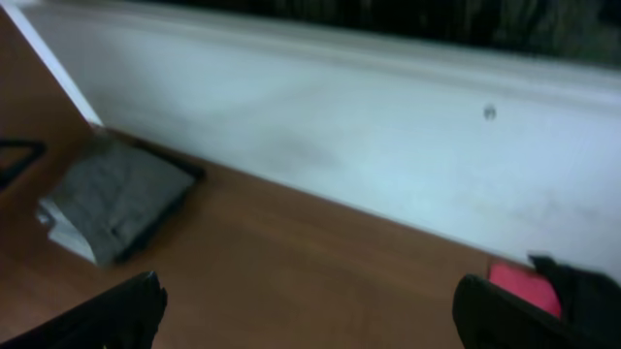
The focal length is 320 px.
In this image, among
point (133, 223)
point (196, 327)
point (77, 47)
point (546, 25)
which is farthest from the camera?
point (77, 47)

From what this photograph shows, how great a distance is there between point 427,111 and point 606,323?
1.544ft

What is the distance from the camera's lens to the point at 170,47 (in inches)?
24.63

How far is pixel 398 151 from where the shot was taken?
0.57 metres

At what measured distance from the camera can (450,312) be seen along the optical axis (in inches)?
23.06

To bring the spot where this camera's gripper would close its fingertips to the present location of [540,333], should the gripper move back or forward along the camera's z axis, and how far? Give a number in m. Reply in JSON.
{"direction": "back", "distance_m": 0.033}

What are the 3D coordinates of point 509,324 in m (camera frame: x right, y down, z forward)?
(0.045, 0.034, 0.070)

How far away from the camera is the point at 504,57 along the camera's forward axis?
1.411 ft

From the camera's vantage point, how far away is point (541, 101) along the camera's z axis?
41.0 cm

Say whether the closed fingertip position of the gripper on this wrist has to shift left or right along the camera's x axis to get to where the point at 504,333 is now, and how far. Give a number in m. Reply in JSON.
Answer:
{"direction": "right", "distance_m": 0.046}

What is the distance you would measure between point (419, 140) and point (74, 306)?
73.7 cm

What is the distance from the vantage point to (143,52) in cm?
67.4

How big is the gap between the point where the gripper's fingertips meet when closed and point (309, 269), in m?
0.58

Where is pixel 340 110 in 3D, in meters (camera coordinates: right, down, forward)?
(0.058, -0.113, 0.562)

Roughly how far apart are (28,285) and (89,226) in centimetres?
17.2

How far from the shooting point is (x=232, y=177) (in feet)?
2.73

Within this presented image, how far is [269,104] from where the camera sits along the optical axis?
2.058ft

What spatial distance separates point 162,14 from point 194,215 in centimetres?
43.6

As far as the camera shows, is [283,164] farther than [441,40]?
Yes

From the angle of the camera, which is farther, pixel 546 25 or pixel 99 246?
pixel 99 246

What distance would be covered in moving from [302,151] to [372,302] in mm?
337

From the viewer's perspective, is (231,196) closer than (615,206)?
No

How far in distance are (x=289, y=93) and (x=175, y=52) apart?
25.8 centimetres

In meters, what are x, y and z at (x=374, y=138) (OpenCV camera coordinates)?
(0.121, -0.065, 0.576)

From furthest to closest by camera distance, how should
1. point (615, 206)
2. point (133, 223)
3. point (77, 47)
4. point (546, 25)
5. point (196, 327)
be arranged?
point (77, 47)
point (133, 223)
point (196, 327)
point (615, 206)
point (546, 25)

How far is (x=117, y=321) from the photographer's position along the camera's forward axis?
7.3 centimetres

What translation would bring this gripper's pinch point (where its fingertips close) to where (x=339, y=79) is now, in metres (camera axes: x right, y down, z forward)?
(0.052, -0.189, 0.422)
